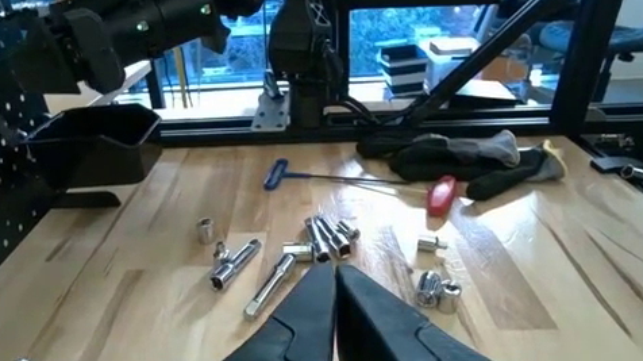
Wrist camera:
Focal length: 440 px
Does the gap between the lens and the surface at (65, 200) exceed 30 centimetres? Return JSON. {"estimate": true}
